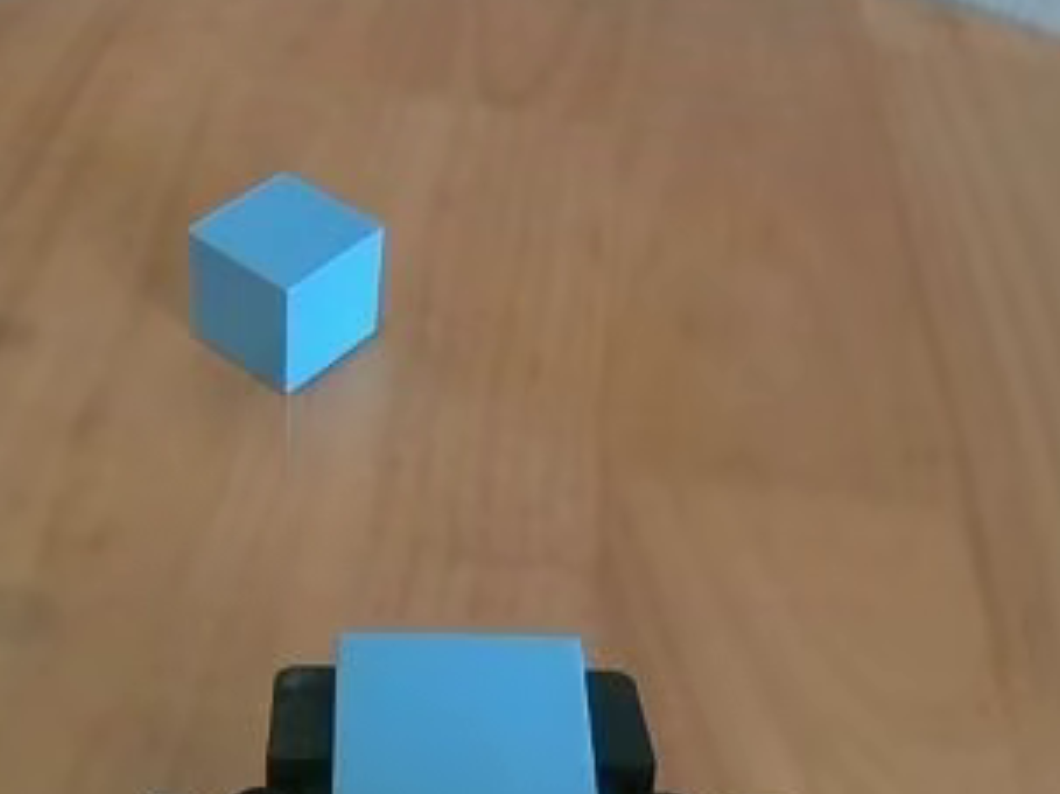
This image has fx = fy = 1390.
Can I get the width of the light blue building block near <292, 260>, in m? Maybe 0.048 m.
